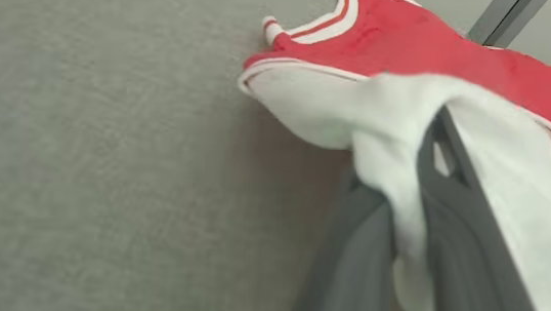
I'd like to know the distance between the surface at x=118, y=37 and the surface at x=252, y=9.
0.077 meters.

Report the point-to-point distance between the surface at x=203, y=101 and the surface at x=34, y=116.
0.058 meters.

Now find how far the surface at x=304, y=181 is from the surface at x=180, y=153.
0.048 meters.

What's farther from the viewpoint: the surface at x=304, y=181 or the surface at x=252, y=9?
The surface at x=252, y=9.

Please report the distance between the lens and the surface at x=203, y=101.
0.222 meters.

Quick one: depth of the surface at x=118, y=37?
0.230 meters.

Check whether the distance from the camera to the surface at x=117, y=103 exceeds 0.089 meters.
Yes.

